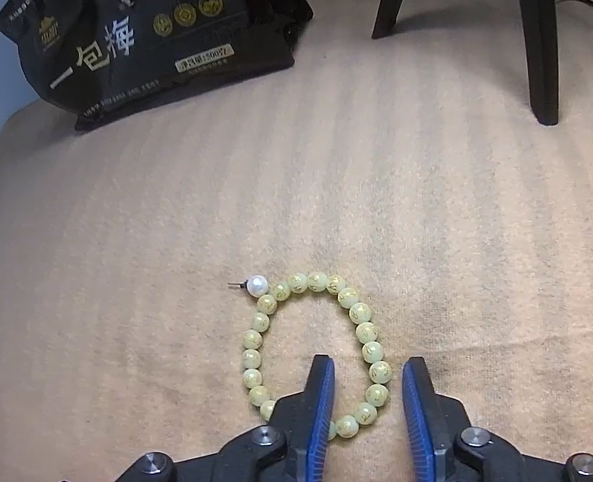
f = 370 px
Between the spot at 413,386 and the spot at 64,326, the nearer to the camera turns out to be the spot at 413,386.
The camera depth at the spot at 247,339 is 14.3 cm.
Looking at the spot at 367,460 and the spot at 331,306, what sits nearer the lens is the spot at 367,460.
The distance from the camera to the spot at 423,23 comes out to 19.8 cm.
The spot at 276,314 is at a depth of 14.6 cm.
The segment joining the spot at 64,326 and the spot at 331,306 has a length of 17.5 cm.
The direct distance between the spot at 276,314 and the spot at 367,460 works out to 6.6 cm.
